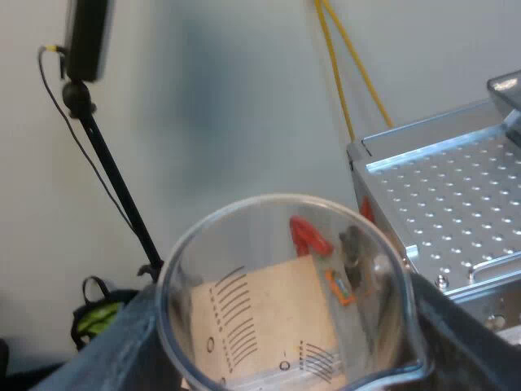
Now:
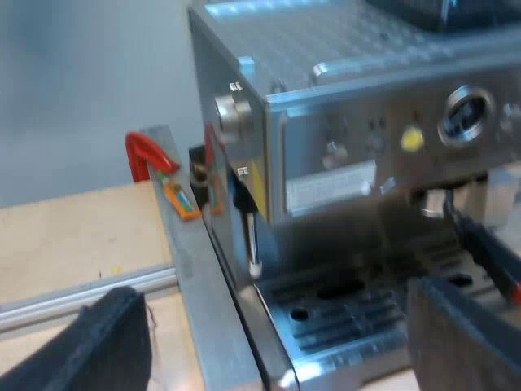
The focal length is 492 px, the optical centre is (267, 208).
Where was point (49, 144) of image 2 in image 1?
[219, 202]
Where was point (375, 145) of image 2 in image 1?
out of view
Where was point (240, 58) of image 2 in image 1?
[406, 245]
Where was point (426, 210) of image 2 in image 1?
out of view
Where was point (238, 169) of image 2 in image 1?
hidden
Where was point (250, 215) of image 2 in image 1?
hidden
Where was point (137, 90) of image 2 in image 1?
[290, 149]
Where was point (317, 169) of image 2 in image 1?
hidden
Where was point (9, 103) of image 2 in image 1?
[187, 174]
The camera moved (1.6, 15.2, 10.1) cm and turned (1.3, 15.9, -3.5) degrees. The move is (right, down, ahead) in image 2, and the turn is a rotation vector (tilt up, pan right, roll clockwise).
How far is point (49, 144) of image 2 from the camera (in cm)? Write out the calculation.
In image 1: (219, 202)
Lens distortion: small
With the camera's turn undone = (219, 202) rotated by (-1.3, -15.9, 3.5) degrees = (74, 206)
Disparity in y = 206 − 144 = 62 px
Pixels from centre = 206 − 208 = -2 px
Depth = (focal length × move down − pixels from centre × move ahead) ÷ disparity = (492 × 15.2 − (-2) × 10.1) ÷ 62 = (7478.4 − (-20.2)) ÷ 62 = 7498.6 ÷ 62 = 120.9 cm
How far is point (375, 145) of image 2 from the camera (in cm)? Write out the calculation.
In image 1: out of view, so can't triangulate
Estimated depth ≈ 34.2 cm
